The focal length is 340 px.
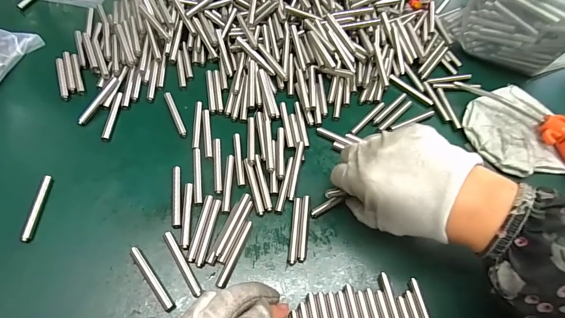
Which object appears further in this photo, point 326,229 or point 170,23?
point 170,23

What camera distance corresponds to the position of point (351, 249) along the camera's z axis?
294 millimetres

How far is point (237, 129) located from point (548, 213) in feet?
0.847

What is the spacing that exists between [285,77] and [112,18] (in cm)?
22.9

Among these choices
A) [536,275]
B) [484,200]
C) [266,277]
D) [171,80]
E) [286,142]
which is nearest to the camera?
[536,275]

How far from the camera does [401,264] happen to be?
0.292m

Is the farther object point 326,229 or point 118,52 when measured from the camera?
point 118,52

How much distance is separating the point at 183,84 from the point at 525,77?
1.369 feet

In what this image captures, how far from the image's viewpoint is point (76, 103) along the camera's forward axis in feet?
1.159

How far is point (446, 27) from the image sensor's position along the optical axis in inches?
17.72

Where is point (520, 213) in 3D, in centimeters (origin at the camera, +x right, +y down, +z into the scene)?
(14.7, 3.4, 20.9)

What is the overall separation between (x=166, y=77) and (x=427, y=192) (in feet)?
0.978

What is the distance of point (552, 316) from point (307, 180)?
199 mm

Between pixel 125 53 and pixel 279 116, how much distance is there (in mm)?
189

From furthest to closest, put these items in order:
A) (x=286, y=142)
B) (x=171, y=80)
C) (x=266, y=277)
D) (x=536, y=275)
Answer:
(x=171, y=80), (x=286, y=142), (x=266, y=277), (x=536, y=275)

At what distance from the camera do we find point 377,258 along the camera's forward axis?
0.292 m

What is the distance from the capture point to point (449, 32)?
0.448m

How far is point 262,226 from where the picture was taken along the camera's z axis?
29.9cm

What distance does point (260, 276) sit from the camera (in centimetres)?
27.7

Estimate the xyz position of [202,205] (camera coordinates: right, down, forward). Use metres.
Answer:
(-0.071, 0.041, 0.300)

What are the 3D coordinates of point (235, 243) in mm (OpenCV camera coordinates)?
(-40, 71, 284)

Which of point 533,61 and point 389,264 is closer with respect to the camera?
point 389,264

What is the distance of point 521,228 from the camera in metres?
0.205
